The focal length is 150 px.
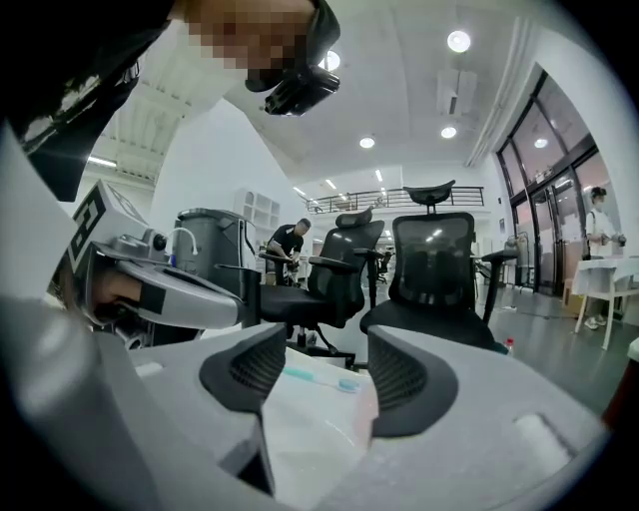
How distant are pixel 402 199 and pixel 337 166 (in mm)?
3382

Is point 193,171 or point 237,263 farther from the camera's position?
point 193,171

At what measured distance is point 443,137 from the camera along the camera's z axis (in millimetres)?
3711

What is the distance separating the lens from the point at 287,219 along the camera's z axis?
367.7 centimetres

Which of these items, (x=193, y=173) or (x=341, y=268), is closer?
(x=341, y=268)

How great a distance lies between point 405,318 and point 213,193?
2830 millimetres

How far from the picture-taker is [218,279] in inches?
41.87

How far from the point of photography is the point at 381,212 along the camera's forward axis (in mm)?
5293

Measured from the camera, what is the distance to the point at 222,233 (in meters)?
1.101

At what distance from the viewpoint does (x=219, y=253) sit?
108.6 cm

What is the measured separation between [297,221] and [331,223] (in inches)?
94.67

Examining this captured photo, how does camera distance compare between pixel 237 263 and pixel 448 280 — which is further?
pixel 237 263

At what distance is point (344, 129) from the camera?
4.602 m

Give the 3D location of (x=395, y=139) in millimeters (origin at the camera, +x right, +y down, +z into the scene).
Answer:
(2718, -4232, 4584)

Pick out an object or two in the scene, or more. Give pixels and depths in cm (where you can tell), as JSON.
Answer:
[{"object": "smaller chair", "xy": [334, 275]}, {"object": "big chair", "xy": [431, 268], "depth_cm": 76.6}]

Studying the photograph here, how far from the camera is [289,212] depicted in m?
3.753

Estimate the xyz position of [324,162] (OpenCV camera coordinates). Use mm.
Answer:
(63, -4228, 6527)

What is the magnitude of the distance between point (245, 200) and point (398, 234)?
8.244ft
